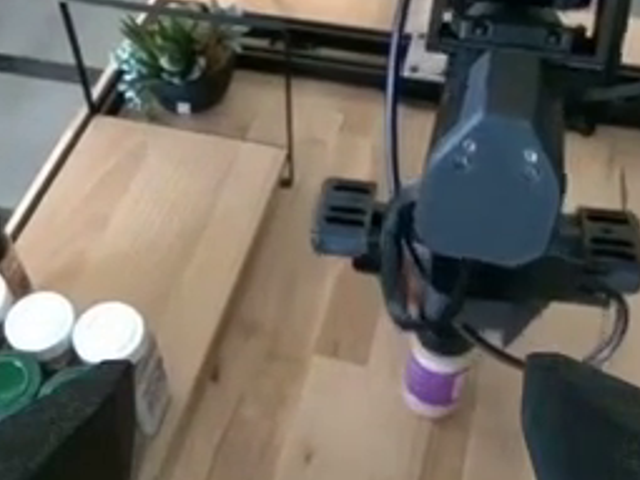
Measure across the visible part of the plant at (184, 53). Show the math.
Physical size ≈ 12.3 cm
Endpoints: (118, 66), (239, 43)
Size in pixels = √((239 - 118)² + (66 - 43)²) = 123 px
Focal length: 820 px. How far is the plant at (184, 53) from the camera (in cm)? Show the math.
Depth = focal length × physical size / size in pixels = 820 × 12.3 / 123 = 82.0 cm
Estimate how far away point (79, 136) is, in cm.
79.2
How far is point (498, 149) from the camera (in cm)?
31.7
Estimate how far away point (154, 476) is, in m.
0.569
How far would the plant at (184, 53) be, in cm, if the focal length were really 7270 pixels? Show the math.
Depth = focal length × physical size / size in pixels = 7270 × 12.3 / 123 = 727.0 cm
